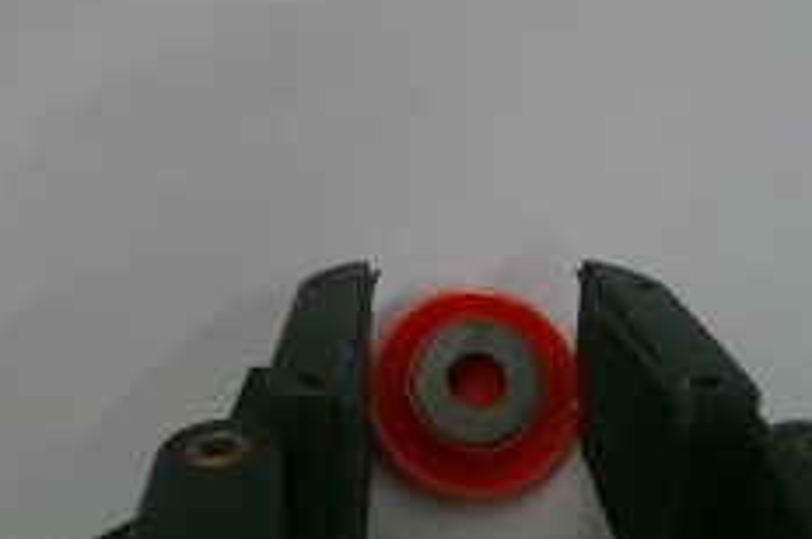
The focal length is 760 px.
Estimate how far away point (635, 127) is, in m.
0.132
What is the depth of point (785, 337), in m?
0.117
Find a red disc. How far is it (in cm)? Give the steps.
Pixel: (463, 470)
Edges: (476, 292), (476, 495)
Apparent size = 495 - 292 = 203 px
True size ~ 2.5 cm
Distance from the camera = focal length * true size / apparent size = 760 * 2.5 / 203 = 9.4 cm
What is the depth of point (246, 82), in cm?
13.4
